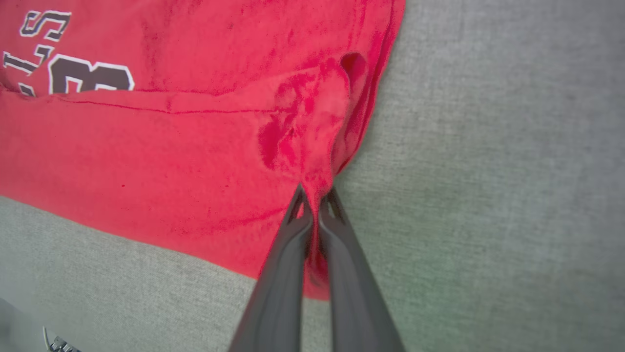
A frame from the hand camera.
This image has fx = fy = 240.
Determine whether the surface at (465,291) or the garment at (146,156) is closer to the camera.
the surface at (465,291)
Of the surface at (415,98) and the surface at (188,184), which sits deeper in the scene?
the surface at (188,184)
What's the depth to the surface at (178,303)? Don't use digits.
thirteen centimetres
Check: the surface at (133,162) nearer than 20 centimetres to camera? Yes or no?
yes
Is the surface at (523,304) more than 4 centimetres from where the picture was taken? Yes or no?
yes
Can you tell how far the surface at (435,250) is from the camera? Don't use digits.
ten centimetres
